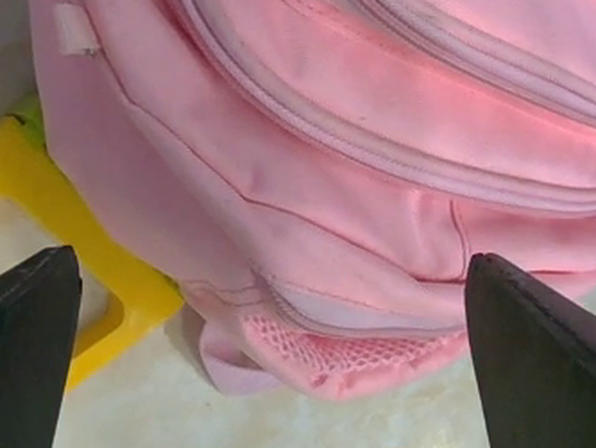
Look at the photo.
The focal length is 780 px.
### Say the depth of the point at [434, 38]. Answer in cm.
~19.4 cm

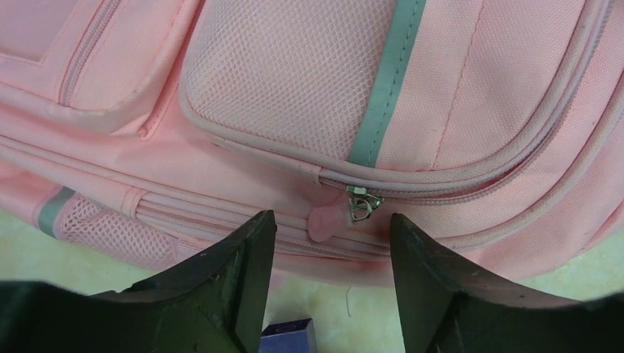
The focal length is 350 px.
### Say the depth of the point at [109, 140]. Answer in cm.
~17.1 cm

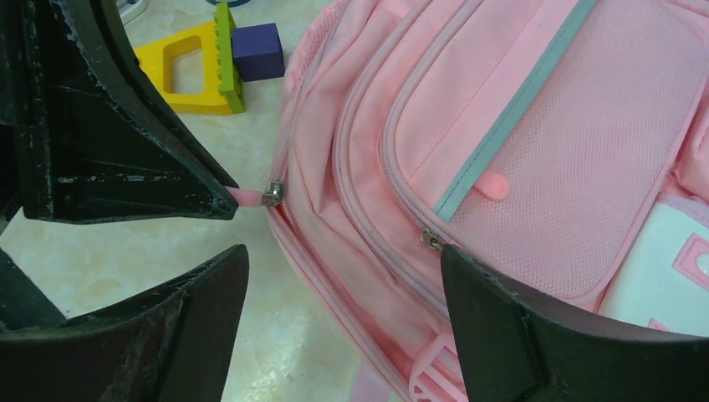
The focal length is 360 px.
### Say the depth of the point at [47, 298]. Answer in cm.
~26.3 cm

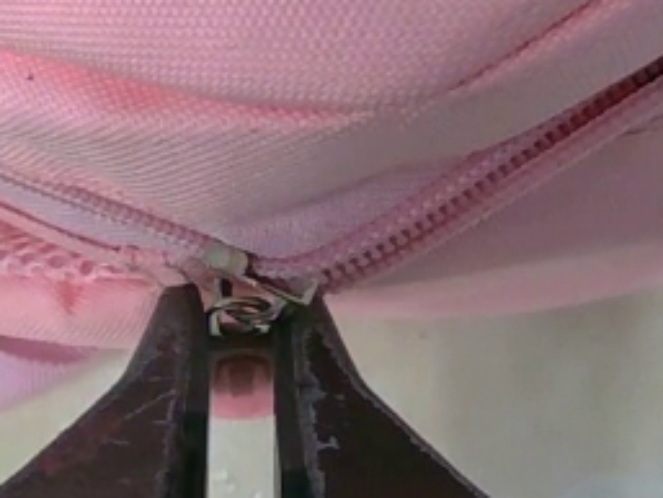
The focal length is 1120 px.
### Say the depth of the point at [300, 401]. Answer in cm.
~10.4 cm

